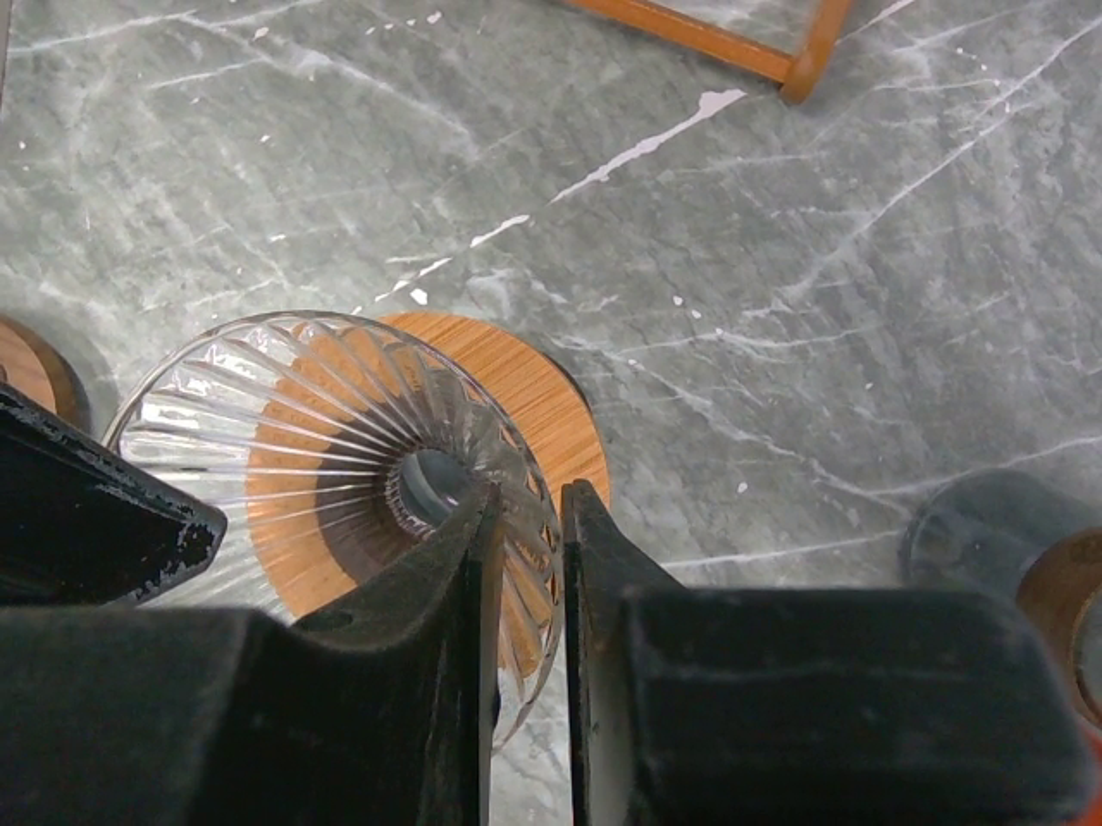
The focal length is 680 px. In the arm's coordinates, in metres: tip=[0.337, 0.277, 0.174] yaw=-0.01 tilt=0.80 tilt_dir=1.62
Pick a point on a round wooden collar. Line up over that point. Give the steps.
Round wooden collar: pixel (31, 365)
Spot straight below the gripper: (559, 462)
Error right in the image ~ -0.249 m
Error up in the image ~ 0.024 m
Image right, in the arm's axes = (cos(yaw), sin(yaw)) = (cos(-0.01), sin(-0.01)) = (1.000, -0.010)
Image up, in the arm's axes = (-sin(yaw), cos(yaw)) = (0.010, 1.000)
Move = error right * image right + error up * image up = -0.249 * (1.000, -0.010) + 0.024 * (0.010, 1.000) = (-0.249, 0.026) m
New position = tip + move = (0.337, 0.277) + (-0.249, 0.026) = (0.088, 0.303) m
Length of the move = sqrt((-0.249)**2 + 0.026**2) = 0.250 m
Lined up to begin with (within 0.02 m)? 0.250 >= 0.02, so no
